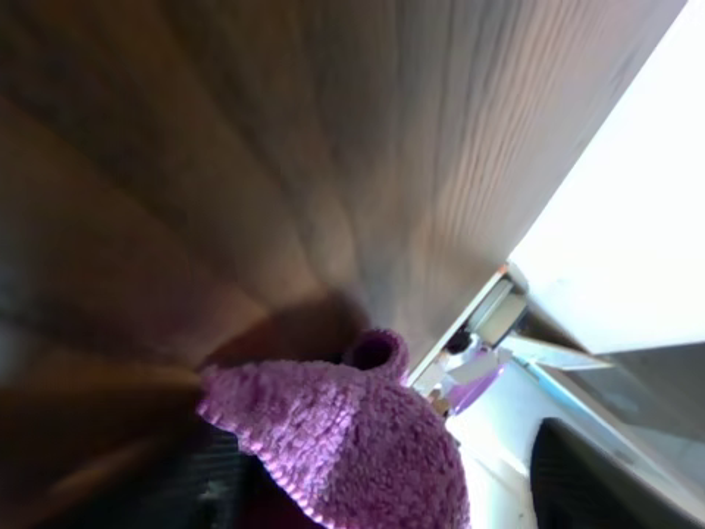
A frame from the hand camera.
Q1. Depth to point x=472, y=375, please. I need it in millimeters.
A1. Point x=472, y=375 sits about 1288 millimeters away.

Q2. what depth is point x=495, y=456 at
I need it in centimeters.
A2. About 254.5 centimeters from the camera.

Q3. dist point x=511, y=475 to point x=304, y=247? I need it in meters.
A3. That's roughly 2.781 meters.

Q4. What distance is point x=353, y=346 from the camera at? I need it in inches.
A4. Estimated at 6.3 inches.

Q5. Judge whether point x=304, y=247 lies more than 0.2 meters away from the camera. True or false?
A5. false

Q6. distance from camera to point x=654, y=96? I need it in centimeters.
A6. Estimated at 42.4 centimeters.

